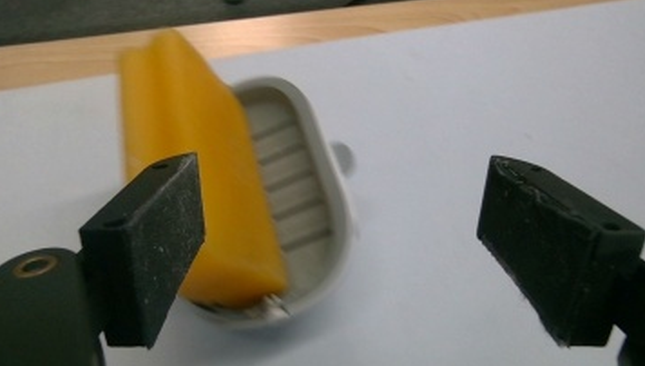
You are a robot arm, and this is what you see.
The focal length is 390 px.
> Compute the depth of the white ribbed oval dish @ (305, 196) in camera coordinates. (in inches)
7.9 inches
> Answer this for the image: pixel (194, 363) closer to the camera than pixel (441, 245)? (Y/N)
Y
> Please identify which of the yellow sponge block @ (229, 200) and pixel (91, 96) is nearest the camera.
The yellow sponge block @ (229, 200)
> which is nearer, pixel (327, 2) or pixel (254, 198)
Pixel (254, 198)
